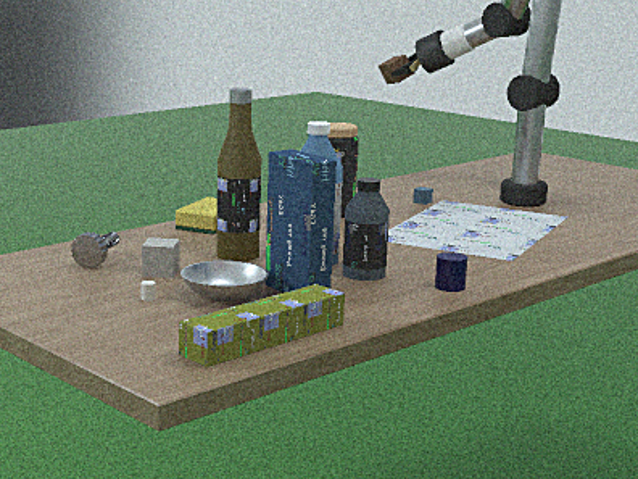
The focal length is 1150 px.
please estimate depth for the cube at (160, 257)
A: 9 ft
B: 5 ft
B
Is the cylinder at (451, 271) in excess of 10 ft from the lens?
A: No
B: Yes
A
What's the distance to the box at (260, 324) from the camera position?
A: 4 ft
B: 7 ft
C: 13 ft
A
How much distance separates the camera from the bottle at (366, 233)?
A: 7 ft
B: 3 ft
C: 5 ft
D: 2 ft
C
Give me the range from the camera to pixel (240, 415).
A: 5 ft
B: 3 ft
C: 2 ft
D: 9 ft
D
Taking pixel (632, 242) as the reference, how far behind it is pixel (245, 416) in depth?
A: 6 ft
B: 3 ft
B
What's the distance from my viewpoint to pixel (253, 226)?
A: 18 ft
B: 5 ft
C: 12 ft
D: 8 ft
B
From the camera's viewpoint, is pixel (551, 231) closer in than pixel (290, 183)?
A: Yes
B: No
B
